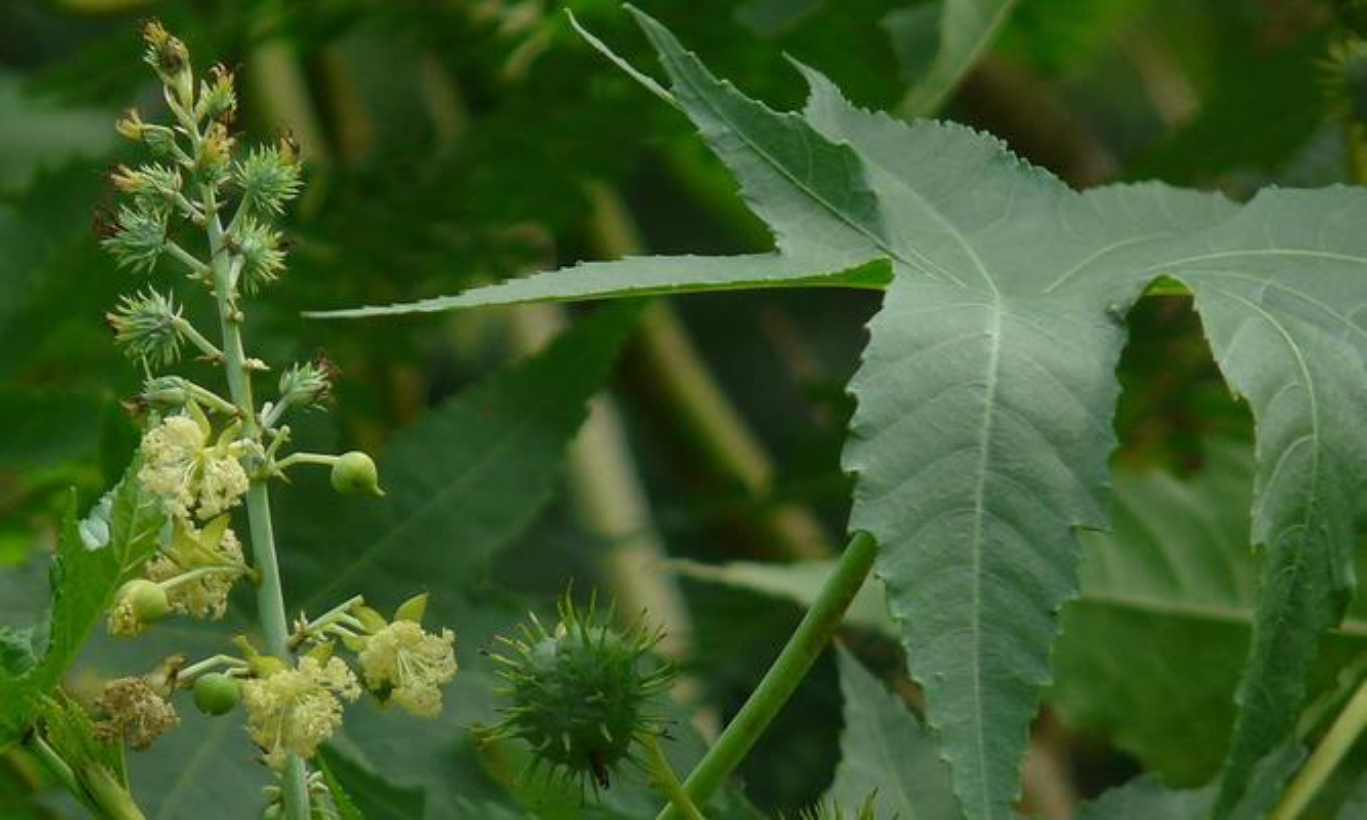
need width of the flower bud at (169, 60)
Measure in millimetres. From the image, the width of the flower bud at (169, 60) is estimated at 5 millimetres.
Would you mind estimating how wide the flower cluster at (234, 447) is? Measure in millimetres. The width of the flower cluster at (234, 447) is 38 millimetres.
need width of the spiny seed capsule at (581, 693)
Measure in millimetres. The width across the spiny seed capsule at (581, 693) works out to 24 millimetres.
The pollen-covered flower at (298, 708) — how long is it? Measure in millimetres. At full length, the pollen-covered flower at (298, 708) measures close to 15 millimetres.
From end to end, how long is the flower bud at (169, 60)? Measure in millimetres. Measured end to end, the flower bud at (169, 60) is approximately 13 millimetres.
